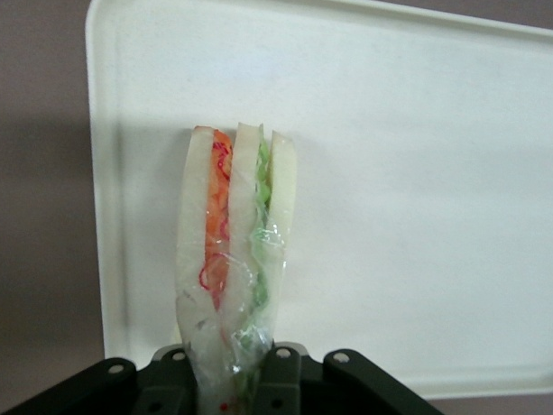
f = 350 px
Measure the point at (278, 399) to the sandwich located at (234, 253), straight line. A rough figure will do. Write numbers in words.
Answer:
six centimetres
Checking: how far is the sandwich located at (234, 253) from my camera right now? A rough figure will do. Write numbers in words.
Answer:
fourteen centimetres
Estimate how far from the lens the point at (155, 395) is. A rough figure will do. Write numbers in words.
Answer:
nine centimetres
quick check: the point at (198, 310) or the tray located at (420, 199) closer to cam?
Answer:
the point at (198, 310)
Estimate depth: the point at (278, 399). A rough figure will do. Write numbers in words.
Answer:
nine centimetres
